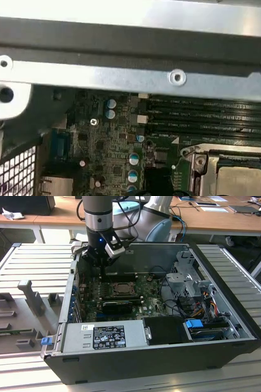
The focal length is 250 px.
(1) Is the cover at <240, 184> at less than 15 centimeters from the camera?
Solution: no
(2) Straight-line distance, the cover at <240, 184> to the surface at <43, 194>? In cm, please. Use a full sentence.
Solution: The actual distance between the cover at <240, 184> and the surface at <43, 194> is close to 16.0 centimeters.
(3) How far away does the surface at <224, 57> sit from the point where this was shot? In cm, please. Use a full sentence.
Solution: Along the camera's viewing axis, the surface at <224, 57> is 6.9 centimeters out.
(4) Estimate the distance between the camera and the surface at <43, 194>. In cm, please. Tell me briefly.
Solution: The depth of the surface at <43, 194> is 19.8 centimeters.
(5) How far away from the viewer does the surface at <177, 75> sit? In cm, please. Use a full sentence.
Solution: The distance from the camera to the surface at <177, 75> is 7.1 centimeters.
